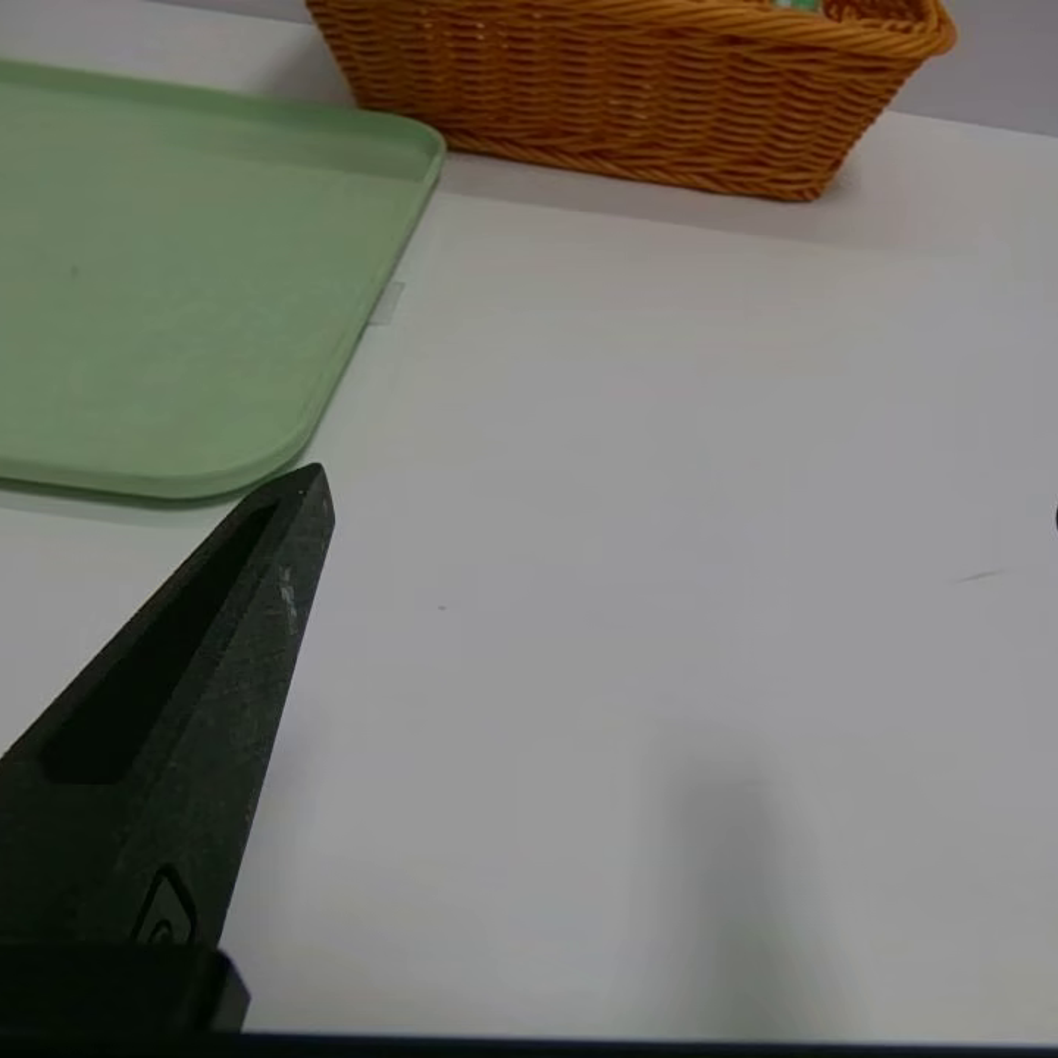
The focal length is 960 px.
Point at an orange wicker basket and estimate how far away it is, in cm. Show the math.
Pixel: (697, 93)
Edge pixels: (357, 99), (889, 99)
Apparent size = 889 - 357 = 532 px
Actual size ≈ 23.8 cm
Depth = focal length · actual size / apparent size = 960 · 23.8 / 532 = 42.9 cm
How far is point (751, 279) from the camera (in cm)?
39.3
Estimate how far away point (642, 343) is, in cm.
34.6
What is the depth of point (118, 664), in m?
0.083
